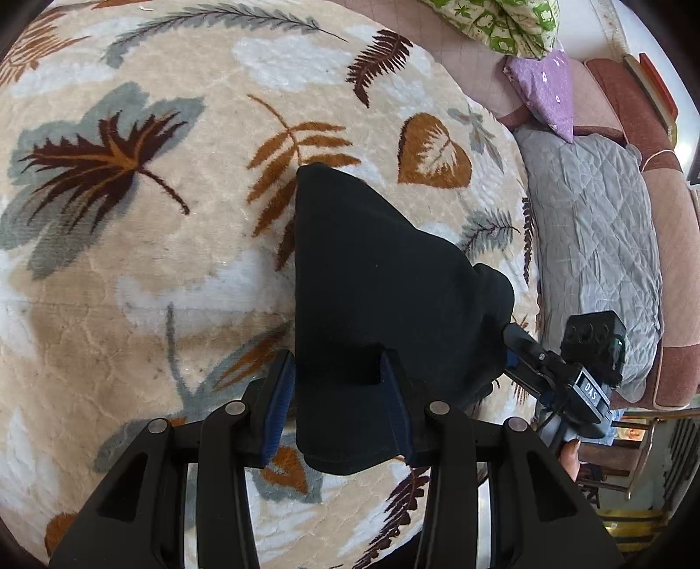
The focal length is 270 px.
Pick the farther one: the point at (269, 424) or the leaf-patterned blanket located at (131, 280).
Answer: leaf-patterned blanket located at (131, 280)
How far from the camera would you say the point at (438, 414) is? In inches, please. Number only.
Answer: 2.9
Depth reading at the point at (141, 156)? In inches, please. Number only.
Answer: 4.6
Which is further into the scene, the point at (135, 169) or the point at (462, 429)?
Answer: point at (135, 169)
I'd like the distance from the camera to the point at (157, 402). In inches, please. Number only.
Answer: 4.4
